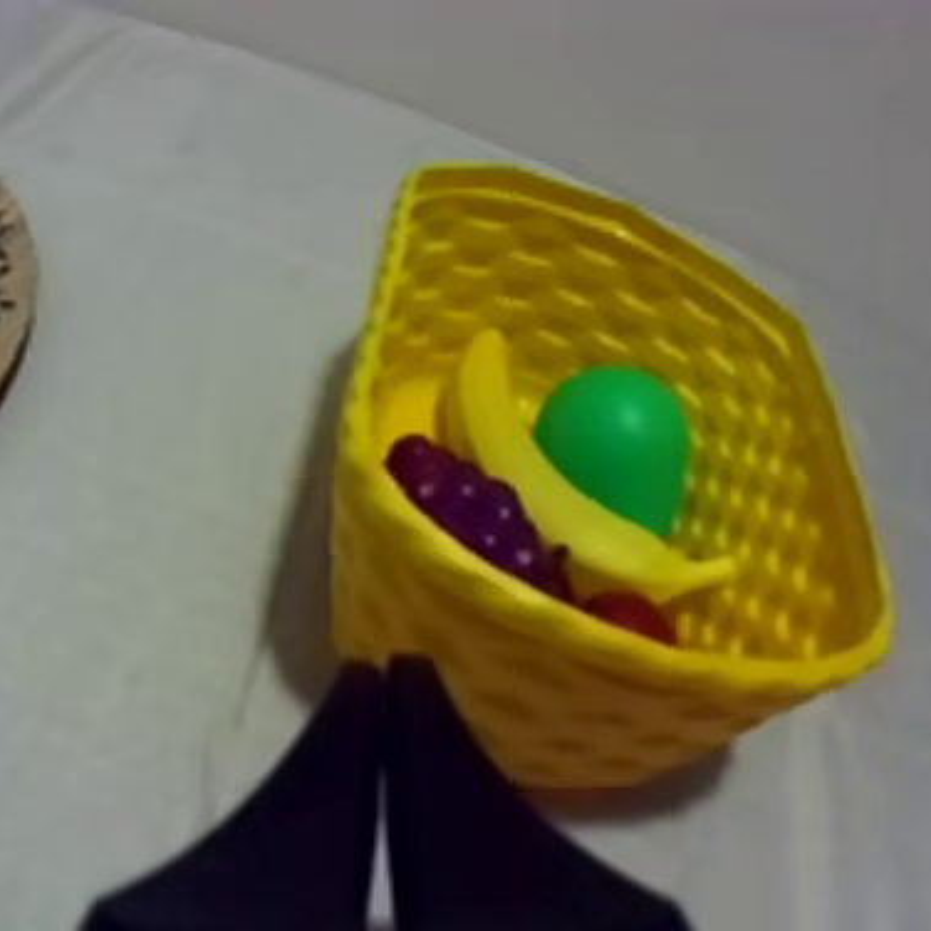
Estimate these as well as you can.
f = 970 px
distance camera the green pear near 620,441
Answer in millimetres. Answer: approximately 365 mm
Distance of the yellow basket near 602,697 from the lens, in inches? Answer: approximately 9.4 in
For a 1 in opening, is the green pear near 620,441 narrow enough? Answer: no
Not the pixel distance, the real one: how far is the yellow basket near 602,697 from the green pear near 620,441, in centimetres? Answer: approximately 14.7 cm
